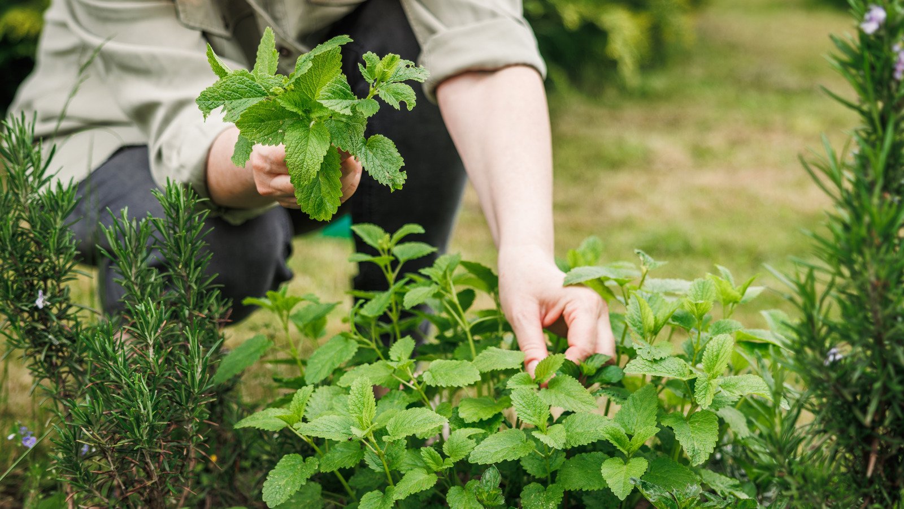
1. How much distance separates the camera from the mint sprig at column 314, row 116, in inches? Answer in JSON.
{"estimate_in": 37.1}
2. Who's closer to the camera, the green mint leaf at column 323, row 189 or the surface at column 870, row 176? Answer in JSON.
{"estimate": "surface at column 870, row 176"}
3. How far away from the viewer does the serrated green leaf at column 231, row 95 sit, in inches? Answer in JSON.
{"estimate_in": 36.4}
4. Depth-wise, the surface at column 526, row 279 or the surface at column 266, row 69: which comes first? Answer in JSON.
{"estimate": "surface at column 266, row 69"}
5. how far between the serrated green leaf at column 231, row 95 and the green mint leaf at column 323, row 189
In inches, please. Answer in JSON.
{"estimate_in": 4.2}
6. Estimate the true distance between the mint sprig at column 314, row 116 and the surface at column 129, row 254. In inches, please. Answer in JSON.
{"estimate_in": 9.7}
